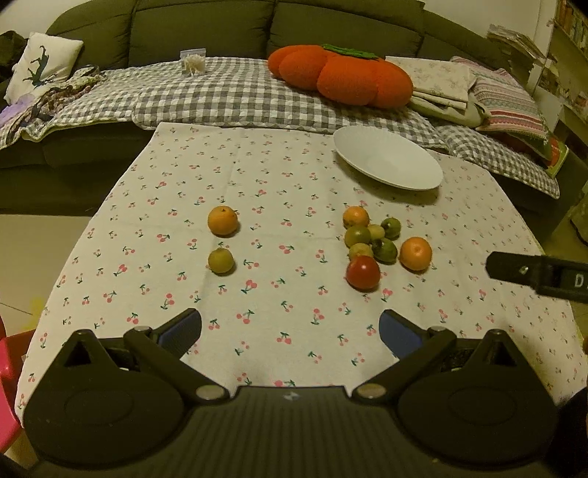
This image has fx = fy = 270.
Hey, which is nearer the camera, the orange pumpkin cushion or the yellow-green fruit near (356, 234)?
The yellow-green fruit
What distance separates the white plate from the camera? No need to be exact. Don't use digits.
Forty-nine centimetres
Measure how far the red tomato near (362, 274) and the white plate near (380, 153) are from each other. No need to be exact. Don't use digits.
Thirty-two centimetres
To pick up the red tomato, how wide is it across? No need to be exact. Don't use digits.
Four centimetres
